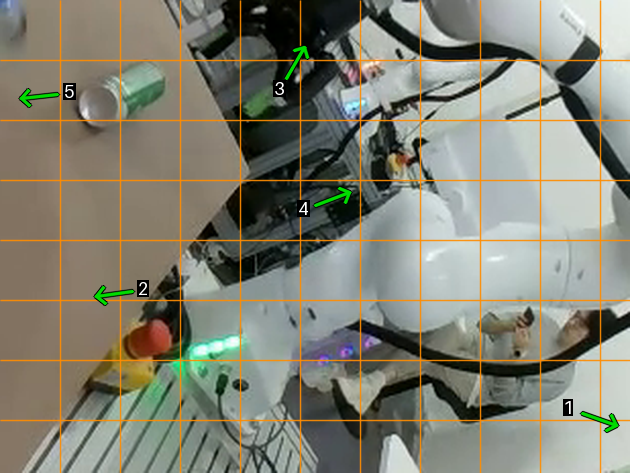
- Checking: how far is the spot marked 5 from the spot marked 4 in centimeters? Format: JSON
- {"answer_cm": 217.2}
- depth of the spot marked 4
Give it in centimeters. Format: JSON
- {"answer_cm": 277.7}
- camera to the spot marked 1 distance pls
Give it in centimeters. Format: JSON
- {"answer_cm": 316.5}
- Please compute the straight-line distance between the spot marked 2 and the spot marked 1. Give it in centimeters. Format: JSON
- {"answer_cm": 309.6}
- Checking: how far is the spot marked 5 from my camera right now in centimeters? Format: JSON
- {"answer_cm": 64.3}
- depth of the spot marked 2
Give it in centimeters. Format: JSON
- {"answer_cm": 64.7}
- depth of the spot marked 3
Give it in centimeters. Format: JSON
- {"answer_cm": 72.4}
